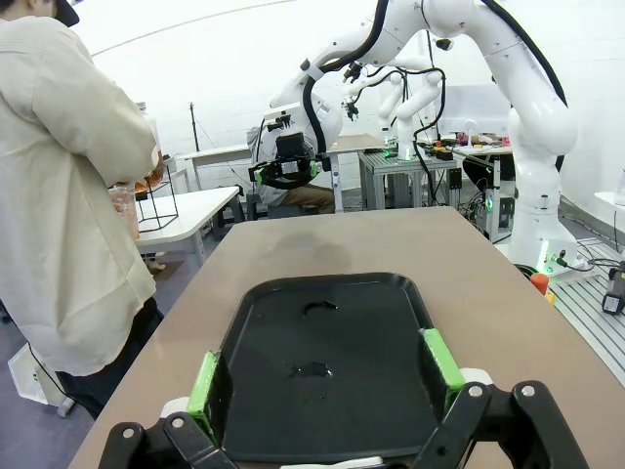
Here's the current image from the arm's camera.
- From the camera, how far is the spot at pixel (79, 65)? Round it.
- That's 0.37 m.
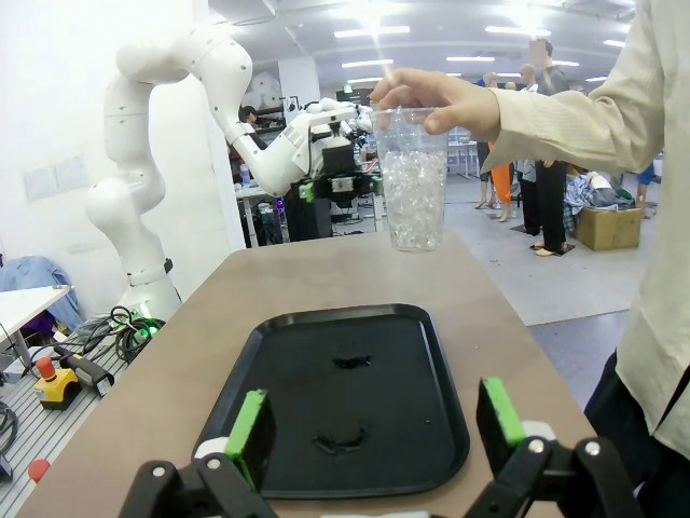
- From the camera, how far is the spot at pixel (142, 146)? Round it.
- That's 0.81 m.
